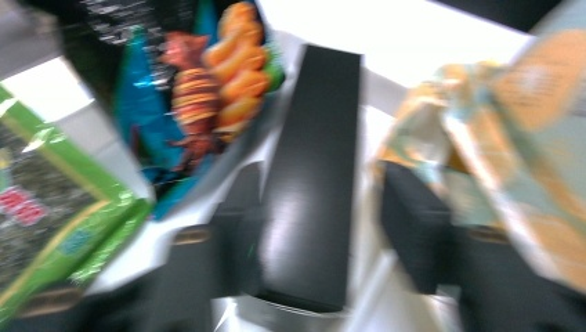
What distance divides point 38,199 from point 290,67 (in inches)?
9.08

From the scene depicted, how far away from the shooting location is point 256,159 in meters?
0.227

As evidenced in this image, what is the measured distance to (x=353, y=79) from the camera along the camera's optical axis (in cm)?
20.7

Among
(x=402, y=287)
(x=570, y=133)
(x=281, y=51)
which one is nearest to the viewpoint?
(x=570, y=133)

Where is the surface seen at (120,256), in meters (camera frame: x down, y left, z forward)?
(0.052, 0.100, 0.172)

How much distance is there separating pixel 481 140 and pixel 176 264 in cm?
16.4

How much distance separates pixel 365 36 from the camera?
0.367 meters

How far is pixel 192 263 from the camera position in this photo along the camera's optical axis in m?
0.065

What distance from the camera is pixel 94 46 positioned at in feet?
0.448

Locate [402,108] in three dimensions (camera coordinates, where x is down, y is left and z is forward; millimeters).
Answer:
(-39, -74, 201)

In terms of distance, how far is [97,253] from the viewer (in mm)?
161

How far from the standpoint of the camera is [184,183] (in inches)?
7.03

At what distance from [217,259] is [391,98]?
23.4cm

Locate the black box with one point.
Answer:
(311, 172)

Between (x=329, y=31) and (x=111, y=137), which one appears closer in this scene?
(x=111, y=137)

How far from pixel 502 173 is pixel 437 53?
10.59 inches

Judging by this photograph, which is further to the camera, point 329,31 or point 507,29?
point 507,29

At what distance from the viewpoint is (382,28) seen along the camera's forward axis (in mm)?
386
